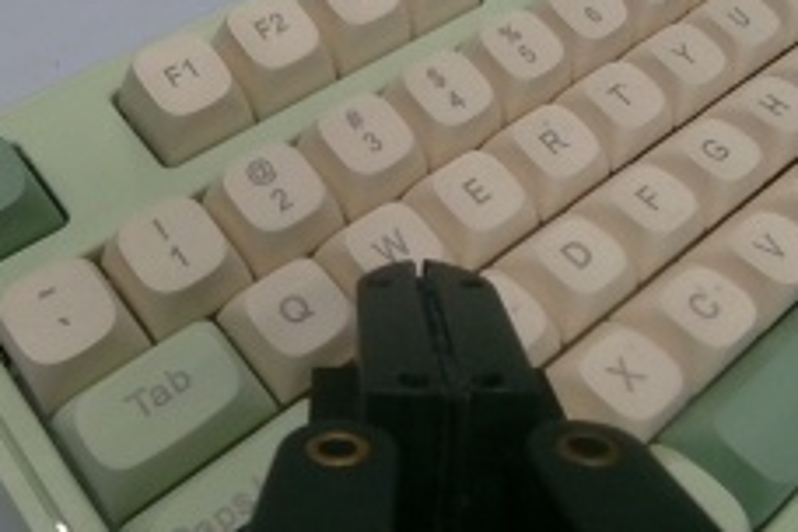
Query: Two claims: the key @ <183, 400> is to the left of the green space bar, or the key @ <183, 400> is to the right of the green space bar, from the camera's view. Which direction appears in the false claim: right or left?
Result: Right.
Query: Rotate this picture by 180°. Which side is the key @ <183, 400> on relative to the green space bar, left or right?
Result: Right.
